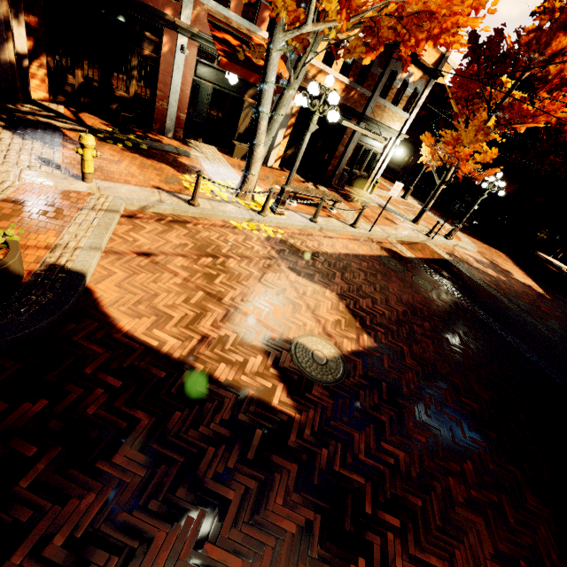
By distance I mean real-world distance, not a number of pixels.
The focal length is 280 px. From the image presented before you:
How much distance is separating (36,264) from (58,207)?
167cm

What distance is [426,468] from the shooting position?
3.94 meters

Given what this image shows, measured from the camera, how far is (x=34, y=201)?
4.96 m

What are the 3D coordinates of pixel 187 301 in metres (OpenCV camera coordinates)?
(-1.58, 0.30, 4.66)

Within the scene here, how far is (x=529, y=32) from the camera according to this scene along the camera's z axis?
1012 cm

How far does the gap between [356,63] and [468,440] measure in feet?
45.0

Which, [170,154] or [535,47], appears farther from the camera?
[535,47]

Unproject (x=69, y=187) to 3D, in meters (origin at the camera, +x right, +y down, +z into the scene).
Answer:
(-4.26, -1.91, 5.64)

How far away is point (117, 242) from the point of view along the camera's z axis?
513 centimetres

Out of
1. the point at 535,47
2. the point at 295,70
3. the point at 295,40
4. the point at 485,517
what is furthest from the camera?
the point at 535,47

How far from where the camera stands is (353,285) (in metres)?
7.30

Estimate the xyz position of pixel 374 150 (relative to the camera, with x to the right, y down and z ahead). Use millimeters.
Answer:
(4932, -7242, 15398)

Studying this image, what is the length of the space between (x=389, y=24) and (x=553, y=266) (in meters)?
26.5

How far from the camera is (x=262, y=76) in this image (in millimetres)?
6688

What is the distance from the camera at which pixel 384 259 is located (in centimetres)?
966

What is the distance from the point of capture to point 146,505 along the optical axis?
8.35ft

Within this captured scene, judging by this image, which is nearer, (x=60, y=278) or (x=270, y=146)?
(x=60, y=278)

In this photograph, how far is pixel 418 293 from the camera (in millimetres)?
8508

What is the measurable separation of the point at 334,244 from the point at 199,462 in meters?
7.19

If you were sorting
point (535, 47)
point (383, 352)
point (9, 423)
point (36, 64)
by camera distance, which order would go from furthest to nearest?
point (535, 47)
point (36, 64)
point (383, 352)
point (9, 423)

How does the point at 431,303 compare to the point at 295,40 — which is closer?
the point at 295,40

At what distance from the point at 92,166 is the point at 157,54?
6.04 metres

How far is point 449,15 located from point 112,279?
7.97m
